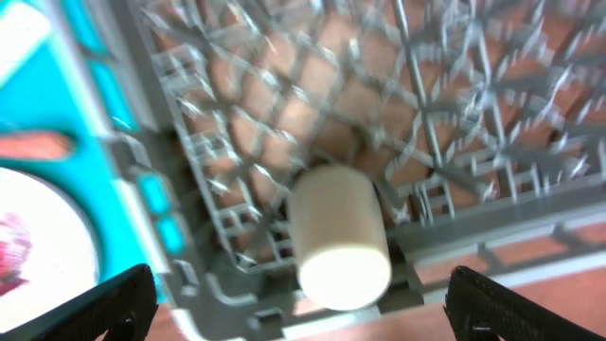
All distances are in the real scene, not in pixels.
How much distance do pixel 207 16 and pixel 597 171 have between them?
351 millimetres

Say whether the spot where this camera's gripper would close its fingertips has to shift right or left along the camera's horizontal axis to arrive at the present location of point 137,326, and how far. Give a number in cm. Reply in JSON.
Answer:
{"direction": "left", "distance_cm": 4.5}

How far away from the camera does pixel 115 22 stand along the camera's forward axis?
0.731 feet

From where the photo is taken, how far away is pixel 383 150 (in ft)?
0.889

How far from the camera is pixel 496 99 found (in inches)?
9.85

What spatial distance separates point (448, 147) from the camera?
26.2 cm

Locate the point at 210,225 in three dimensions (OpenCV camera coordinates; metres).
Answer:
(-0.081, 0.051, 0.277)

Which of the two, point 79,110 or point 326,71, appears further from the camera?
point 79,110

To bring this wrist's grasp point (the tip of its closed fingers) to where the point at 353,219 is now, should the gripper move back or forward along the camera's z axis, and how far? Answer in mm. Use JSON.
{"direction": "forward", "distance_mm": 102}

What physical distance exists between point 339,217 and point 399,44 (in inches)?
6.05

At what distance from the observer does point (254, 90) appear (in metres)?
0.270

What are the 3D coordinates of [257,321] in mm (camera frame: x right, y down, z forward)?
(-32, 112, 225)

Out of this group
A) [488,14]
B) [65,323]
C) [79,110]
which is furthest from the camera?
[79,110]

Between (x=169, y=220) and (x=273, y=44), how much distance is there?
16.5 cm

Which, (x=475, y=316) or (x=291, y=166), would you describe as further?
(x=291, y=166)

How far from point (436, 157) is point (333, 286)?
147mm

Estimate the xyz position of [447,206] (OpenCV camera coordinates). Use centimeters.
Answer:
(13.1, 3.3, 27.3)

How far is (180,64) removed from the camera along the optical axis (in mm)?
266

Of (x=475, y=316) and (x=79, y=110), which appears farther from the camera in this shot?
(x=79, y=110)

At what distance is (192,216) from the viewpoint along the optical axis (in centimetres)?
25.6

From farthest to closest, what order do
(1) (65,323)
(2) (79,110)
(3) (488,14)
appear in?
(2) (79,110) > (3) (488,14) > (1) (65,323)

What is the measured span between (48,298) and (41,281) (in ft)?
0.073

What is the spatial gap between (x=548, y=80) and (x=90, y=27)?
13.65 inches

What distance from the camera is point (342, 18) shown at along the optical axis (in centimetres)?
25.3

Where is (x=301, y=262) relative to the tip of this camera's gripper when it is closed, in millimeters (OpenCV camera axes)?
(1, 23, 95)

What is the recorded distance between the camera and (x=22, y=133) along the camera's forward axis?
278 mm

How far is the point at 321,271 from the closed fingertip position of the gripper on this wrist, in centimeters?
9.6
